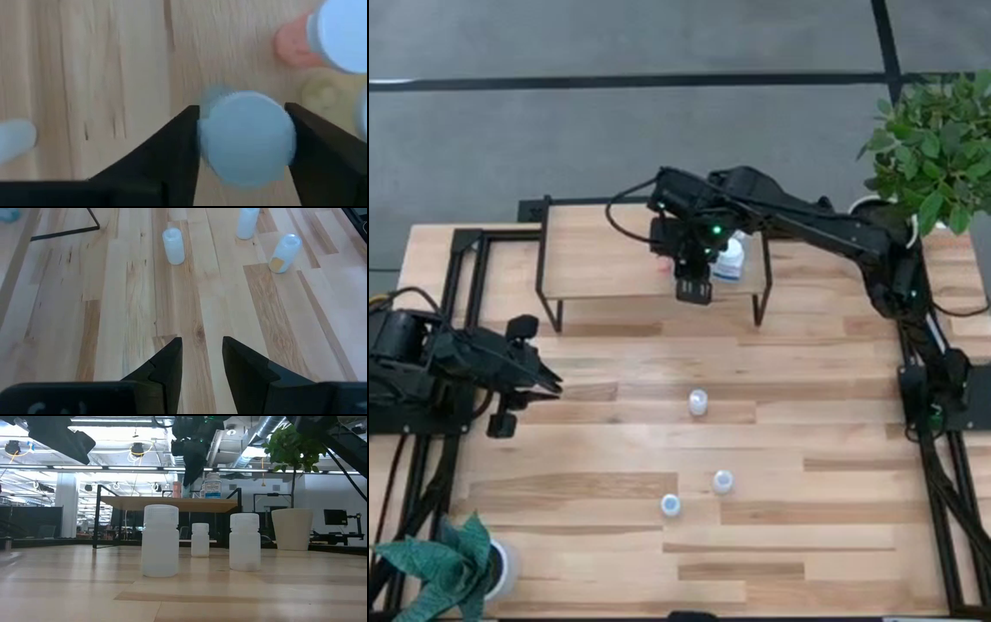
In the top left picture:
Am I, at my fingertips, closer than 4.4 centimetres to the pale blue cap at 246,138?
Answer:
yes
